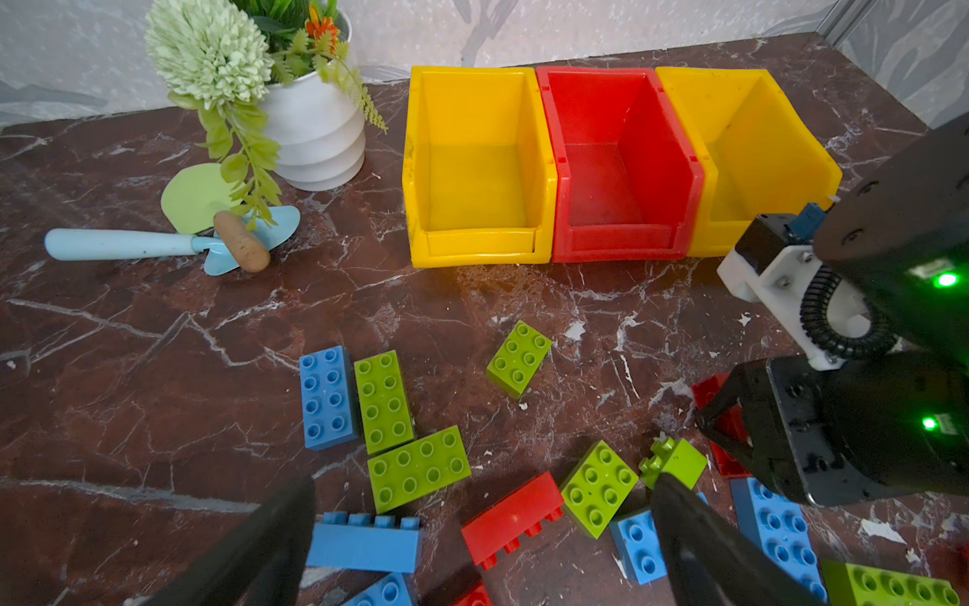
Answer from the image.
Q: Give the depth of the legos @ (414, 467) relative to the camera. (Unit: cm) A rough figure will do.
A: Somewhere near 23 centimeters.
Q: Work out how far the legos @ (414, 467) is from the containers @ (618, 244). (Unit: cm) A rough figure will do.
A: Looks like 23 centimeters.
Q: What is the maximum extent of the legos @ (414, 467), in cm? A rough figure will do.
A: About 6 centimeters.
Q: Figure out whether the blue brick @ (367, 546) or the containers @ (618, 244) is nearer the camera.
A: That's the blue brick.
